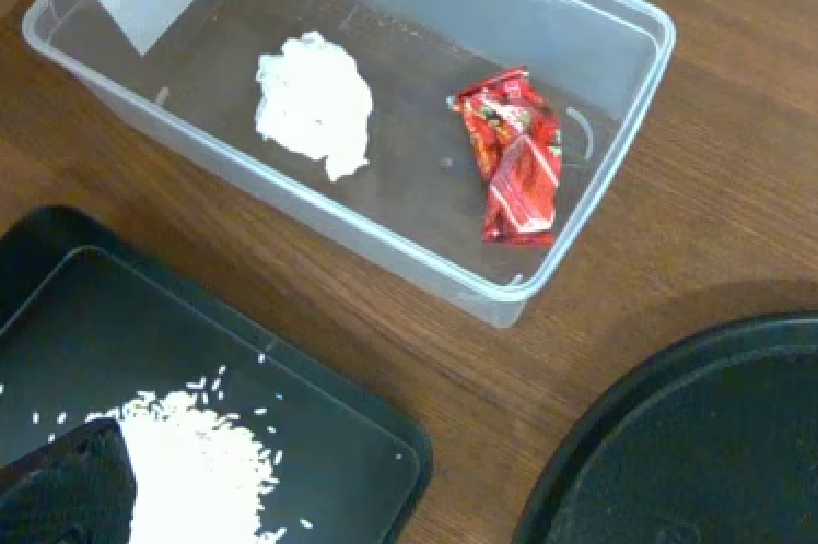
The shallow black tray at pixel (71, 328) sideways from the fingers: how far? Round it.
left 9 inches
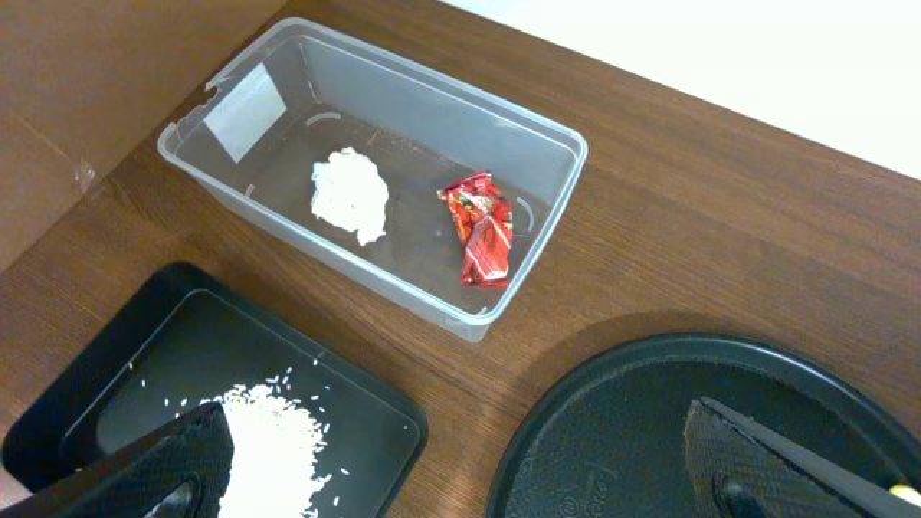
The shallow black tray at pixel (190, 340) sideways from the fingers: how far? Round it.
left 9 inches
